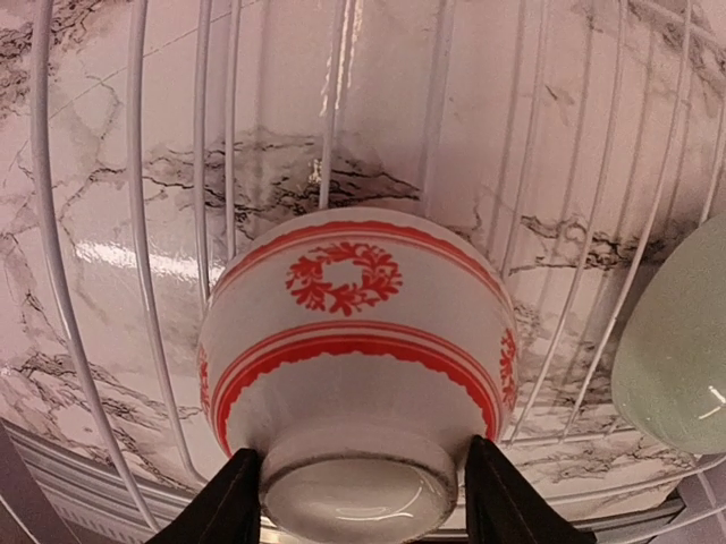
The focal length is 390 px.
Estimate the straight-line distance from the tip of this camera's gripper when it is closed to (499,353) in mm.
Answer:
49

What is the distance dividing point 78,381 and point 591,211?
0.900 feet

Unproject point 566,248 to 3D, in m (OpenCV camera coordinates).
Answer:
(0.088, -0.009, 0.145)

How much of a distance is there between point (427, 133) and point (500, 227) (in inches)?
1.81

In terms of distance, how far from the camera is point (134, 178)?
0.14 meters

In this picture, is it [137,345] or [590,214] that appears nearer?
[590,214]

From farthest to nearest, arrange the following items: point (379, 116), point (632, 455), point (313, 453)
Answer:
point (632, 455), point (379, 116), point (313, 453)

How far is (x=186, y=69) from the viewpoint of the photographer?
122mm

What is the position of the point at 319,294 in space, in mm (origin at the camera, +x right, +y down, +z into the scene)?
(-8, 6, 93)

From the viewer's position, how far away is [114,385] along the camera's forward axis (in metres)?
0.18

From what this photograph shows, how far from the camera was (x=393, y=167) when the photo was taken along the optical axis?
13.6cm

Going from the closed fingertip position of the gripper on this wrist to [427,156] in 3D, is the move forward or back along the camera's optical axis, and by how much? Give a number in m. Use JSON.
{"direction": "forward", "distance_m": 0.040}

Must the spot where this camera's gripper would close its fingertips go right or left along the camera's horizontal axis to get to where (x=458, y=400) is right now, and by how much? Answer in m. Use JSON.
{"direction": "right", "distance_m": 0.024}

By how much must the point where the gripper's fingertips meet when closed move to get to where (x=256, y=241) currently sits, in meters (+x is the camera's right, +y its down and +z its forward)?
(-0.029, -0.060, 0.018)

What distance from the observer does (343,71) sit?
0.12m

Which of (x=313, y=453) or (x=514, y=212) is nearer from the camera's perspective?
(x=313, y=453)

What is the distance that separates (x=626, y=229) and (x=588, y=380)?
0.265 ft

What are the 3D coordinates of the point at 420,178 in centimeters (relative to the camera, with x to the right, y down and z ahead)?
(2.4, -3.3, 13.7)

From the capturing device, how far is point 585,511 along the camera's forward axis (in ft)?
0.73

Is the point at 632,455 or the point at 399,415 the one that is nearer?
the point at 399,415

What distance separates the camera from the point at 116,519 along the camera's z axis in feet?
0.79

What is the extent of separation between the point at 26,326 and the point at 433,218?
0.23 metres

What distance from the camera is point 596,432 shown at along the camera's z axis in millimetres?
187

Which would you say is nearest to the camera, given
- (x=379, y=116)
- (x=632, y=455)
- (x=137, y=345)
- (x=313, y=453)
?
(x=313, y=453)

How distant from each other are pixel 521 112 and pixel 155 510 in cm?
33.1

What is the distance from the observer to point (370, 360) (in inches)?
3.32

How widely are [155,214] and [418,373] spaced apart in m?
0.12
